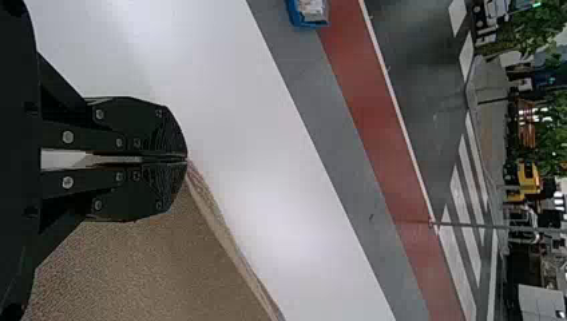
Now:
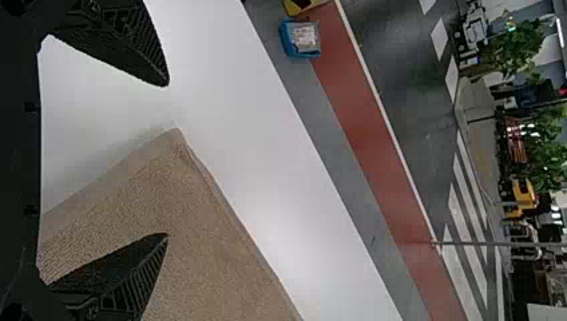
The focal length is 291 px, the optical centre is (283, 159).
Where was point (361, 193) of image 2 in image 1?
[362, 170]
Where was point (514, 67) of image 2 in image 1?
[533, 46]
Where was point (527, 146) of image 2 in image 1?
[537, 130]
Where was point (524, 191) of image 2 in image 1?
[529, 176]
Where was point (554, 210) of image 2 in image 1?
[557, 196]
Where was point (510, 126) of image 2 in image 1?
[522, 109]
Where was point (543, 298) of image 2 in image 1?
[535, 280]
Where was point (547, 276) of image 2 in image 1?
[542, 259]
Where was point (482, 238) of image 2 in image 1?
[480, 220]
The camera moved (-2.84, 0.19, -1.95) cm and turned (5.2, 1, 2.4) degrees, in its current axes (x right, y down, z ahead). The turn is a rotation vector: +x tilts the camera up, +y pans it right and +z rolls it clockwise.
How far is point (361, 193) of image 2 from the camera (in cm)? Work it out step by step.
In image 1: (362, 170)
Lens distortion: small
With the camera's turn undone = (362, 170) rotated by (-5.2, -1, -2.4) degrees = (358, 193)
Parallax in x = 358 - 361 = -3 px, too small to triangulate
Estimated depth ≈ 222.5 cm
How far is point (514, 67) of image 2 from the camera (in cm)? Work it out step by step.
In image 1: (533, 46)
Lens distortion: small
With the camera's turn undone = (533, 46) rotated by (-5.2, -1, -2.4) degrees = (513, 67)
Parallax in x = 513 - 514 = -1 px, too small to triangulate
Estimated depth ≈ 697.8 cm
